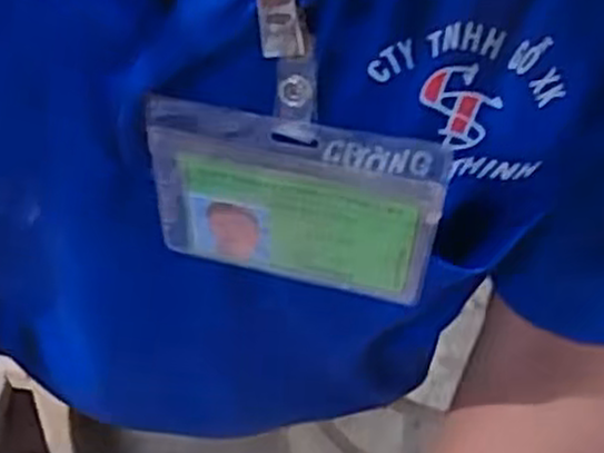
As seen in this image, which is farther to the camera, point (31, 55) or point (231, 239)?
point (231, 239)

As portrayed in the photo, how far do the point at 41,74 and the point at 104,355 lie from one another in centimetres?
23.2

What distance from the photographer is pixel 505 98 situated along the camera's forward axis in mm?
273

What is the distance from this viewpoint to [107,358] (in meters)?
0.477

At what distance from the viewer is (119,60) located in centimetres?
26.7

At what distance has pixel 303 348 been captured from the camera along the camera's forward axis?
1.339ft

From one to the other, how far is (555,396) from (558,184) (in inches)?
5.28

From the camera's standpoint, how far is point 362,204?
0.295 metres

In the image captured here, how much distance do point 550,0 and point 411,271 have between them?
106 millimetres

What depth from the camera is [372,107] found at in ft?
0.899

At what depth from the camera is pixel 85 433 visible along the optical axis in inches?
24.56

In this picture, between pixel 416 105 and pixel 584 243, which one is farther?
pixel 584 243

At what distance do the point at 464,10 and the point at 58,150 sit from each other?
0.150m

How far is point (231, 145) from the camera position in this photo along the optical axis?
286 mm

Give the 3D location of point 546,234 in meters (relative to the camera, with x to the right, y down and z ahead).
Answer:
(0.091, 0.003, 0.327)

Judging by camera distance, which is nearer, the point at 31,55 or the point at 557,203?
the point at 31,55

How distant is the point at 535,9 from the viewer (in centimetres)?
25.5

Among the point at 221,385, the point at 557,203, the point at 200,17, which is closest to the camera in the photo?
the point at 200,17

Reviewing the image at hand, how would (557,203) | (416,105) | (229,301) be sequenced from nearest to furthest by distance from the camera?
(416,105) < (557,203) < (229,301)

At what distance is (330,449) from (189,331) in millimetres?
264

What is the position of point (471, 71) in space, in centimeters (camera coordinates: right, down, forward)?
(5.2, -4.7, 26.7)

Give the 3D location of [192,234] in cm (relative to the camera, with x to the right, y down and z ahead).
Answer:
(-4.2, 0.3, 33.1)

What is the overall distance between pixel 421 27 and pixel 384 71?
18 millimetres
